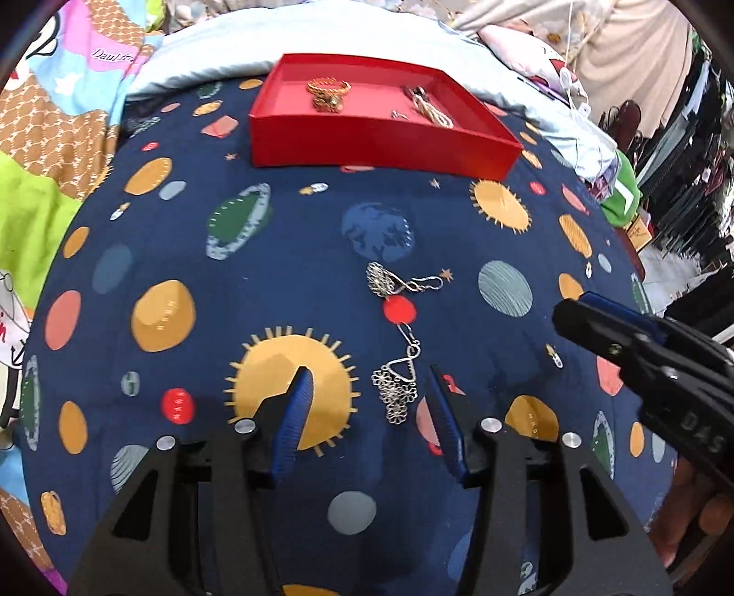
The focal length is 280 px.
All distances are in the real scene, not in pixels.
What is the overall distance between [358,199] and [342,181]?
24 millimetres

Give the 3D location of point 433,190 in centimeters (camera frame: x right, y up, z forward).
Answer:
(5.7, 9.3, 22.6)

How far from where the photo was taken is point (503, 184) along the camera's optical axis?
0.255 metres

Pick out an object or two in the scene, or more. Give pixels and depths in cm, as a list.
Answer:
- dark blue planet-print cloth (275, 257): 17.1 cm

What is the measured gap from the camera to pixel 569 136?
44.5 cm

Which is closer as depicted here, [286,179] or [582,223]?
[286,179]

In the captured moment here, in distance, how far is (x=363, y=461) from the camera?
0.409 feet

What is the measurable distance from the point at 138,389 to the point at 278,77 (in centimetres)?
36.5

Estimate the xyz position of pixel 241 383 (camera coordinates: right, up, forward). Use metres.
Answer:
(-0.065, -0.045, 0.132)

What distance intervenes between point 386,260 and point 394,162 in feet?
0.332

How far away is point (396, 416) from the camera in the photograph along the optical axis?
138 millimetres

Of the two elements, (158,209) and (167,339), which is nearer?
(167,339)

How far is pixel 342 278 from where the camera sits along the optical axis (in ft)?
0.564

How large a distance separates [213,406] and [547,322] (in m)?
0.230

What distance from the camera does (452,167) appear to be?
0.763 ft

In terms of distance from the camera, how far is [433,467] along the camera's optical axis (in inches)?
5.02

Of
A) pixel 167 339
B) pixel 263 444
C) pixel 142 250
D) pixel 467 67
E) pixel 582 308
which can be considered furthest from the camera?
pixel 467 67

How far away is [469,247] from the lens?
20.3cm
